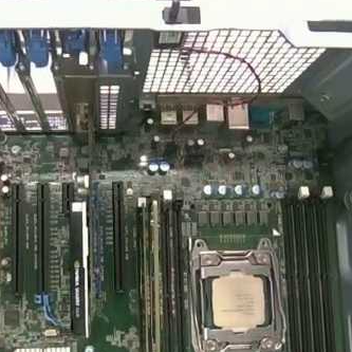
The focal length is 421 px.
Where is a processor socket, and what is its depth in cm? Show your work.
Pixel: (236, 299)
Opposite edges: (191, 303), (280, 299)
Size in pixels = sqrt((280 - 191)^2 + (303 - 299)^2) = 89 px
Physical size ≈ 7.5 cm
Distance from the camera = focal length * physical size / size in pixels = 421 * 7.5 / 89 = 35.5 cm
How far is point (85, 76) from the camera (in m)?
0.248
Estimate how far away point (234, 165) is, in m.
0.360
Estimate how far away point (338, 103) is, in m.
0.297
